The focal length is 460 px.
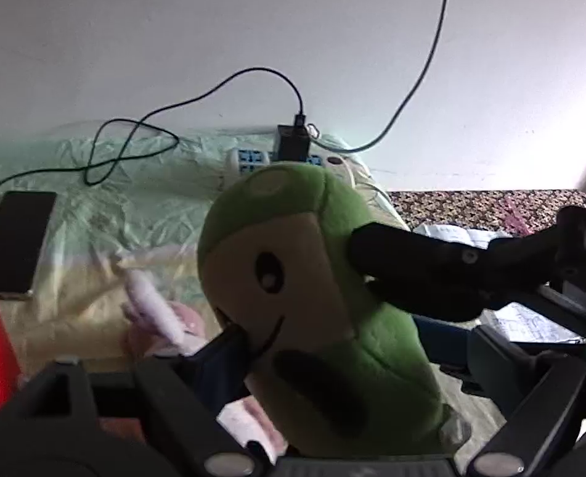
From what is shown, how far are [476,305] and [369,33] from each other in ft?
2.096

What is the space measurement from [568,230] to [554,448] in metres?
0.059

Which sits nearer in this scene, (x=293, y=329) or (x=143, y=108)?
(x=293, y=329)

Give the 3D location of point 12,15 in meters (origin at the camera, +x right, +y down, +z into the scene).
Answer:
(-0.382, -0.277, 0.466)

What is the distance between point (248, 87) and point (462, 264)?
1.960 ft

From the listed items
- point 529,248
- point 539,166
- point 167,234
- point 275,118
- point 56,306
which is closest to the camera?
point 529,248

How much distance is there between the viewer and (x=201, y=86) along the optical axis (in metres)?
0.636

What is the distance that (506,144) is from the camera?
929mm

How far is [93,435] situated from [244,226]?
8.1cm

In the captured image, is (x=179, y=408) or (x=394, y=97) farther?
(x=394, y=97)

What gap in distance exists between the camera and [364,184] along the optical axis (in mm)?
647

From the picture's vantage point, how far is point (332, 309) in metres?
0.133

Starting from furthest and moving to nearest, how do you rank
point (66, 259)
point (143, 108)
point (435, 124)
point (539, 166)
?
point (539, 166), point (435, 124), point (143, 108), point (66, 259)

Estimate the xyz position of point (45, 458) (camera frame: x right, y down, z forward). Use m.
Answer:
(-0.041, 0.035, 0.059)

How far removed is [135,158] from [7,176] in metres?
0.183

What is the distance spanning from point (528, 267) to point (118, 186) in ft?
1.710

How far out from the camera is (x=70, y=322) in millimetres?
370

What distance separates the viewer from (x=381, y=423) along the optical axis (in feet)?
0.431

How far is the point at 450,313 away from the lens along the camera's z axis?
13.2cm

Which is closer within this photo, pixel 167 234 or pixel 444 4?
pixel 167 234

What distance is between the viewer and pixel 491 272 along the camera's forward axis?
0.119m

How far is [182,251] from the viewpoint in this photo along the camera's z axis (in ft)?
1.563

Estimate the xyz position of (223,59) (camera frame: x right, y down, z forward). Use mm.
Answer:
(-105, -253, 620)
